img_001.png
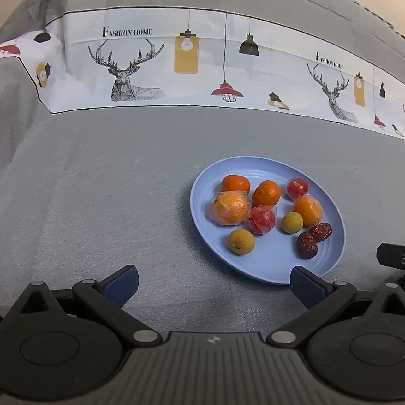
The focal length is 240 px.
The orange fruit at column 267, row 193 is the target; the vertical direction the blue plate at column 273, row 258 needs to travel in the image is up.
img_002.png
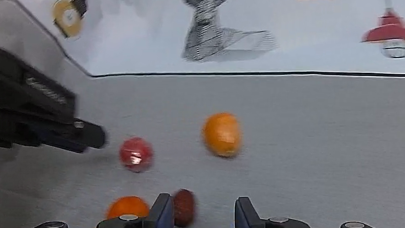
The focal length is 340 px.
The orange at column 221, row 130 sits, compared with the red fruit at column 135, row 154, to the right in the photo.
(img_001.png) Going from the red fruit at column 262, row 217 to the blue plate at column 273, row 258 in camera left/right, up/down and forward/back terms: 0 inches to the right, 2 inches down and 0 inches back.
